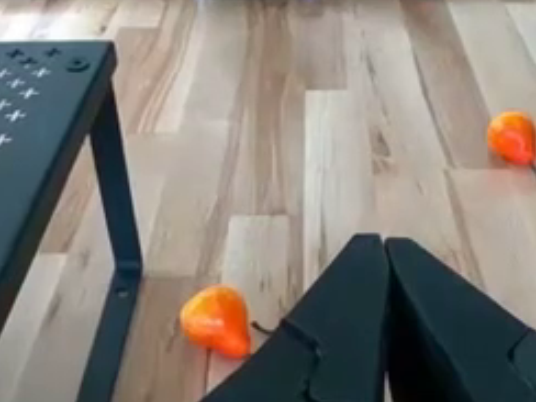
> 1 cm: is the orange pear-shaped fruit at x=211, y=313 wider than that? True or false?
true
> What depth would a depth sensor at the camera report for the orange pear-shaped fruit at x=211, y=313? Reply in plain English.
The camera is 32.9 cm from the orange pear-shaped fruit at x=211, y=313.
